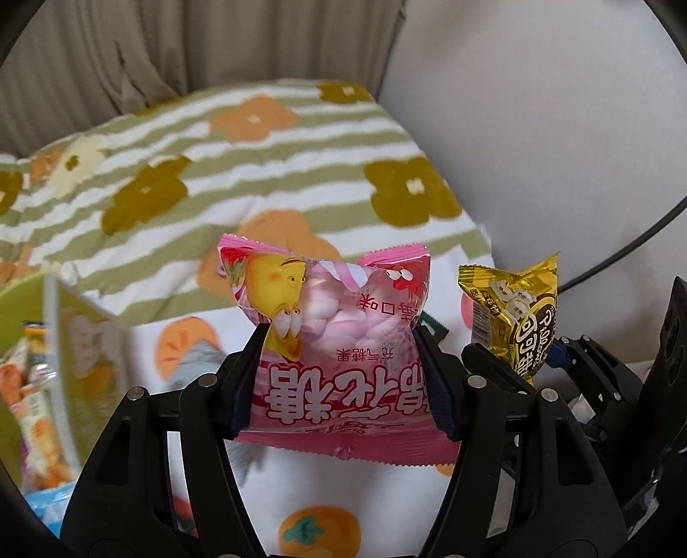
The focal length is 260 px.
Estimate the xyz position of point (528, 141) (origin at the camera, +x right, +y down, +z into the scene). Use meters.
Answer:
(0.514, -0.347, 0.538)

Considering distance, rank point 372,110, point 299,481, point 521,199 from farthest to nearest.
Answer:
point 372,110
point 521,199
point 299,481

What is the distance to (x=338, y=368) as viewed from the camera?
91mm

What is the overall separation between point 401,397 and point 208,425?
0.068 meters

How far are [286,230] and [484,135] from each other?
0.672 m

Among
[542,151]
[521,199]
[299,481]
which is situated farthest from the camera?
[521,199]

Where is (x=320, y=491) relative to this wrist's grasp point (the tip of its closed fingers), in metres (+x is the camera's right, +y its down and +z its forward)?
(-0.024, 0.199, 0.067)

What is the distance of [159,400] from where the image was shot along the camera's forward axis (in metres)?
0.063

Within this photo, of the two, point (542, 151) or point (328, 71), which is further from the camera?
point (328, 71)

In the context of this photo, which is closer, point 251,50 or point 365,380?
point 365,380

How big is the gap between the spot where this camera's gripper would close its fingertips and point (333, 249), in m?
0.437

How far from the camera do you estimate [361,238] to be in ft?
1.913

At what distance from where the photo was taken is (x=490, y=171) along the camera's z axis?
2.316 feet

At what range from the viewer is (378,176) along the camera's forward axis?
0.688 metres

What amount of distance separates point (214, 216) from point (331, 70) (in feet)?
2.842

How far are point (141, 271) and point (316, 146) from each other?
582mm

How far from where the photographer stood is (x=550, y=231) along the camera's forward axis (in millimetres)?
560

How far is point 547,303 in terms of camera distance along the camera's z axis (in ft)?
0.550

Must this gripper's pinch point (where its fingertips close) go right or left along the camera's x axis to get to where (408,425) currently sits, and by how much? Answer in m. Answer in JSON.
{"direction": "right", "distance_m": 0.026}

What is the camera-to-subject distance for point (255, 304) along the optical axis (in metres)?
0.107

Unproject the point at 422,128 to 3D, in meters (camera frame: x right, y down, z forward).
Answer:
(0.317, -0.553, 0.924)

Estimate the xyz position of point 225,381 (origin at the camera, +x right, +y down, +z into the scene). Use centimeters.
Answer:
(-3.9, 3.8, 7.5)

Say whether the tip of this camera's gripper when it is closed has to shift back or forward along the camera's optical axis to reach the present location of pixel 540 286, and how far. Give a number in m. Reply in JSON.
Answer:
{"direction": "forward", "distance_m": 0.043}

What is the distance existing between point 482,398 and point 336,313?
62 mm

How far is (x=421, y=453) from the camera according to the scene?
0.284ft

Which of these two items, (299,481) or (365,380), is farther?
(299,481)

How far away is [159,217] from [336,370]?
63.7 centimetres
